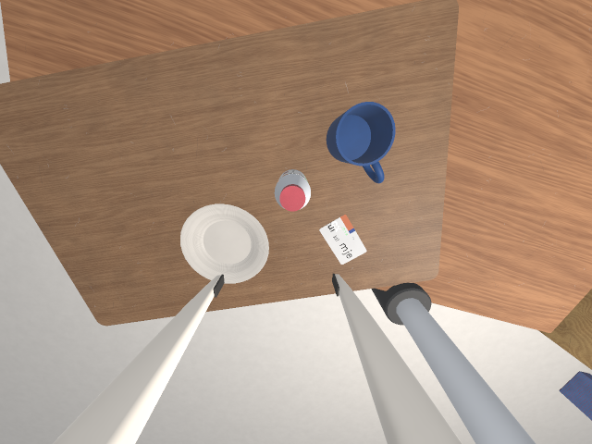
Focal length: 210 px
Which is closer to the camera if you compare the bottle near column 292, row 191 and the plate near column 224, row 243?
the bottle
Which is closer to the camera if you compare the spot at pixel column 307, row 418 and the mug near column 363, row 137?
the mug near column 363, row 137
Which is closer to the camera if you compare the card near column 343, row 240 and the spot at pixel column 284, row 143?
the spot at pixel column 284, row 143
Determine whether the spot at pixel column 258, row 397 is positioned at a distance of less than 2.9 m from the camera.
yep
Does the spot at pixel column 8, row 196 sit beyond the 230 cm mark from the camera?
nope
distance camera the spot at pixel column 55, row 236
~365 mm
